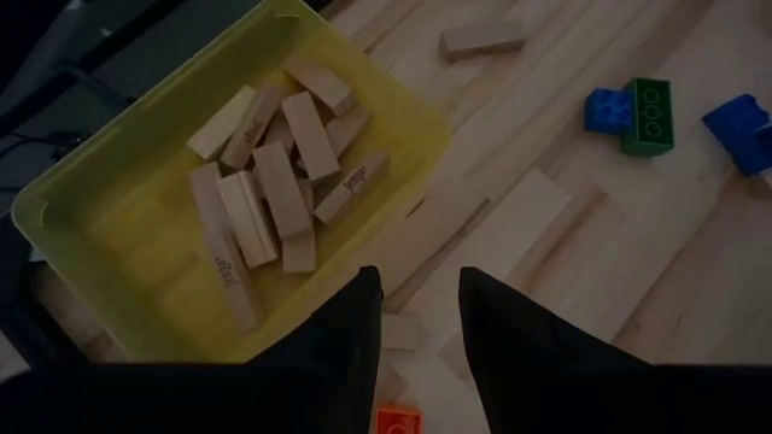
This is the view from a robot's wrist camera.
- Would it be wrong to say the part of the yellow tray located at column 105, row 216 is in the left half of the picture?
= no
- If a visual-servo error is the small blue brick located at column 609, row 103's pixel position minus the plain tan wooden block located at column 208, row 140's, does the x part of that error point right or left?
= right
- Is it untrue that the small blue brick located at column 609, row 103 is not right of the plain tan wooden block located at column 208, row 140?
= yes
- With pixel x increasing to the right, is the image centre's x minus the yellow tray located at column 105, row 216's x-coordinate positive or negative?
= positive
